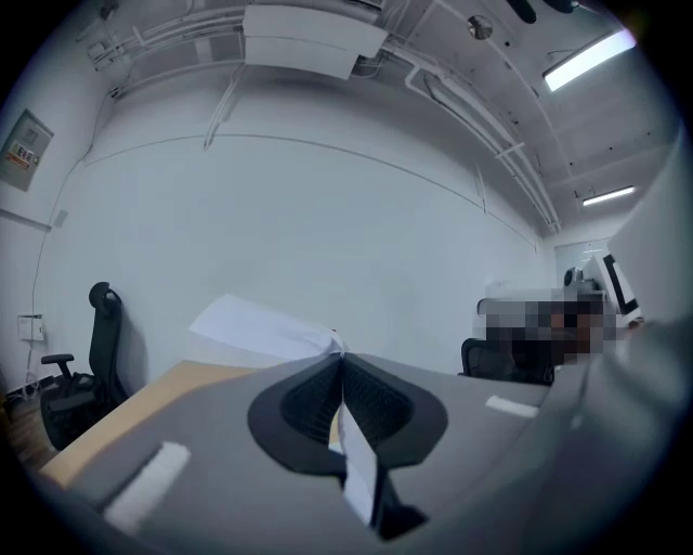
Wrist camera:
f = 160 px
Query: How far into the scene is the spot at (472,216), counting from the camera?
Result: 139.7 centimetres
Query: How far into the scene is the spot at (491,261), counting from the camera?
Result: 147.0 centimetres
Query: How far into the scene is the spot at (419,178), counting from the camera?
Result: 117.2 centimetres
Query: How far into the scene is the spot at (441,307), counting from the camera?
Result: 114.7 centimetres
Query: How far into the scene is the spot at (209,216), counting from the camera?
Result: 70.4 centimetres
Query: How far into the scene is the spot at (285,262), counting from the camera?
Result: 82.7 centimetres
